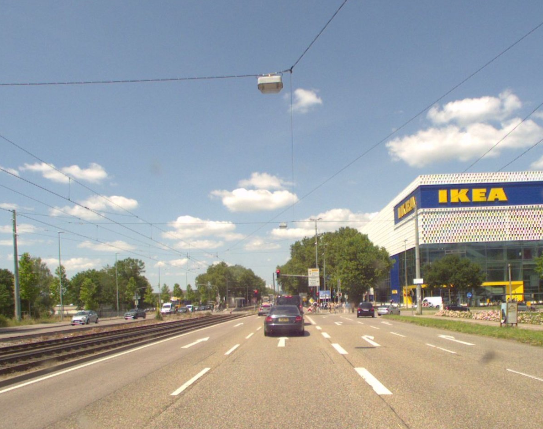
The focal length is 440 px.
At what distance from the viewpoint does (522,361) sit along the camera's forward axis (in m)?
10.2

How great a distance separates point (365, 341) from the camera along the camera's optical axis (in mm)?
16372

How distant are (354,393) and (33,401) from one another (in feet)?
17.4

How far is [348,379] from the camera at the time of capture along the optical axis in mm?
8091

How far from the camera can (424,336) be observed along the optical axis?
17986mm

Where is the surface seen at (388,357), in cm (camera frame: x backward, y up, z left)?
(-1153, -384, -323)

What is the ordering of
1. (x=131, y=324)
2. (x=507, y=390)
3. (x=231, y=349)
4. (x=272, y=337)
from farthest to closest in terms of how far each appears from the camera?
(x=131, y=324), (x=272, y=337), (x=231, y=349), (x=507, y=390)

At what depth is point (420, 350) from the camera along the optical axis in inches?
515

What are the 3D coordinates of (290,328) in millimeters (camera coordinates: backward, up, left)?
(-18966, -4954, -843)

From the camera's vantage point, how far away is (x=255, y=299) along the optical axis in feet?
219

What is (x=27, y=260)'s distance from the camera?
5256 cm

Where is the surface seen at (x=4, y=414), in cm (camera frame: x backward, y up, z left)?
(-604, -281, 383)

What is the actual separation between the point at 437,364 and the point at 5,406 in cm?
883

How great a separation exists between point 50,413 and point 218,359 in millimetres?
5811

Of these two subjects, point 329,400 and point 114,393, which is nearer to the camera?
point 329,400

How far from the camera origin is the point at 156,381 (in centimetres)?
827

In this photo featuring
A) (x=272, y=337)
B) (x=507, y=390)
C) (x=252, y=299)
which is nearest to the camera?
(x=507, y=390)

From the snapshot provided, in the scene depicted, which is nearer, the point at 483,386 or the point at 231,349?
the point at 483,386

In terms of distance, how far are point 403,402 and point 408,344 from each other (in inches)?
375

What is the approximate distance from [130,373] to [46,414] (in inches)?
147

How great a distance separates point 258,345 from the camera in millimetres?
15650

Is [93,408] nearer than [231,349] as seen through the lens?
Yes

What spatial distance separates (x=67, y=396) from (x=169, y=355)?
19.1 ft
